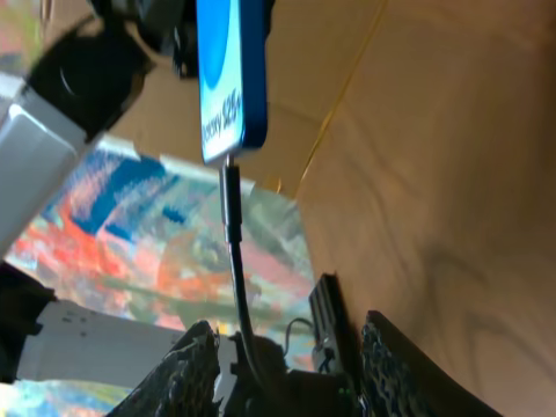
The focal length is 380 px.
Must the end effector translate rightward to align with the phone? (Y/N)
N

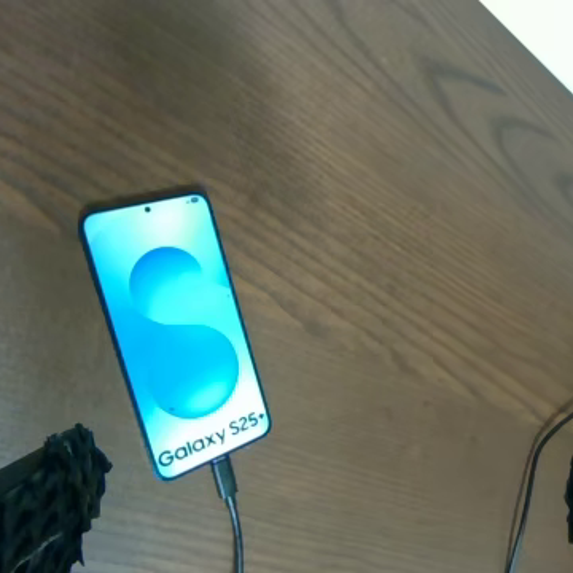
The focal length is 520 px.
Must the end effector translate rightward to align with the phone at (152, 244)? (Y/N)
N

